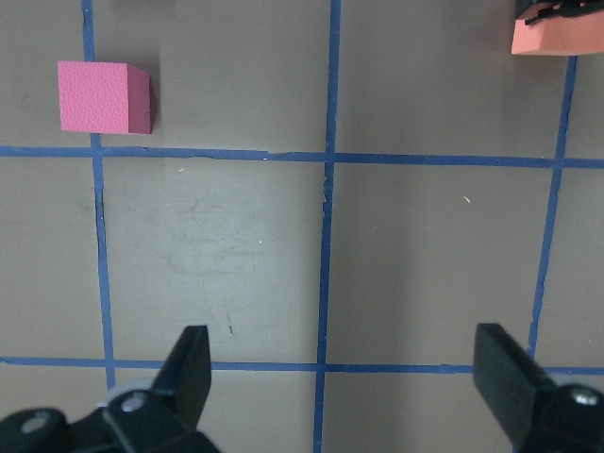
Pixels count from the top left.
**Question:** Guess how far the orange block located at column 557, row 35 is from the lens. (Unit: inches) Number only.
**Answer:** 14.9

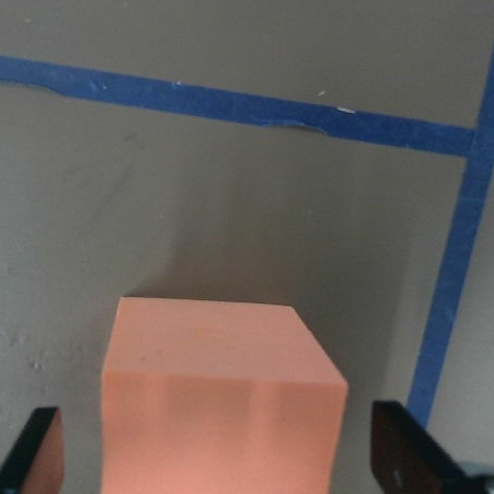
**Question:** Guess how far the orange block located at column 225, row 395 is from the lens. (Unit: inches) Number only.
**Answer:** 5.0

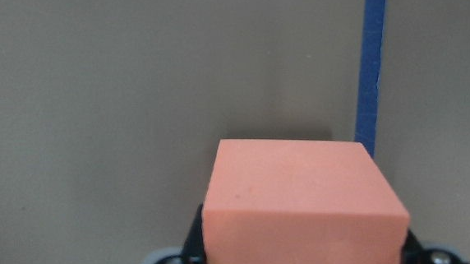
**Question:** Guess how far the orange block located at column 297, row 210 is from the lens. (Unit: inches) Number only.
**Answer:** 4.7

